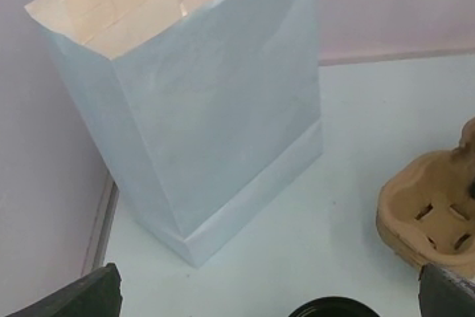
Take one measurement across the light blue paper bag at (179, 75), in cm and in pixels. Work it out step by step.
Real size ≈ 22.4 cm
Edges: (86, 124), (314, 7)
Apparent size = √((314 - 86)² + (124 - 7)²) = 256 px
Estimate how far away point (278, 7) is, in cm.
42.2
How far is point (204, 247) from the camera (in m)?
0.527
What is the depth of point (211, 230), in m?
0.519
